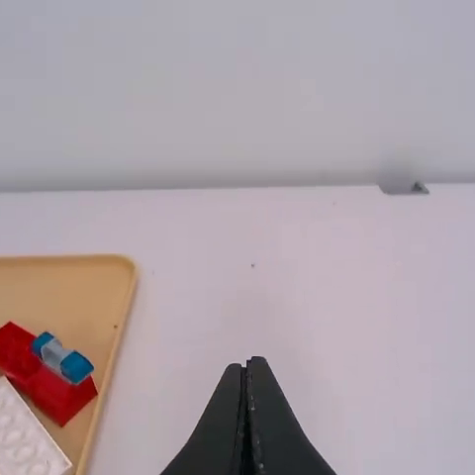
1. Is the white brick at x=15, y=427 less than 60 cm away from the gripper tips or not?
yep
